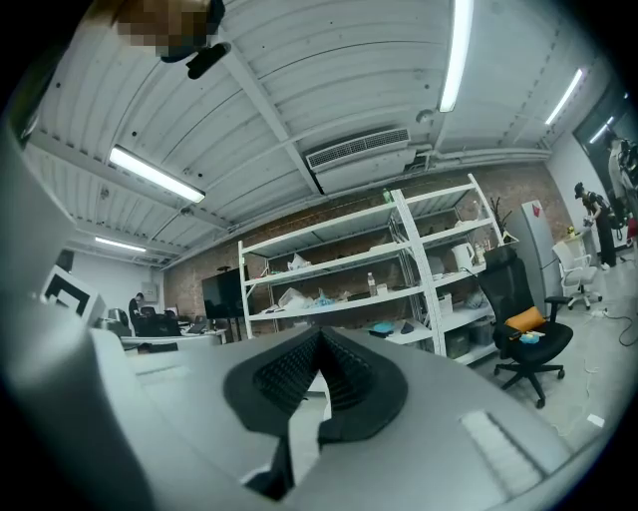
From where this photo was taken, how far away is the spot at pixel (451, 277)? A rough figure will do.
3 ft
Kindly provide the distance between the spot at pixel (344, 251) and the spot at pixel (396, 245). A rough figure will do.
3 ft
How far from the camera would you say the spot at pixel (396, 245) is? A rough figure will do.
4 ft
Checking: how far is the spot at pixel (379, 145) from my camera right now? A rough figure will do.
5 ft
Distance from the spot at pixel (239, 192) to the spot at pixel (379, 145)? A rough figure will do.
7 ft
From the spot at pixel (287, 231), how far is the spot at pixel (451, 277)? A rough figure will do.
7 ft
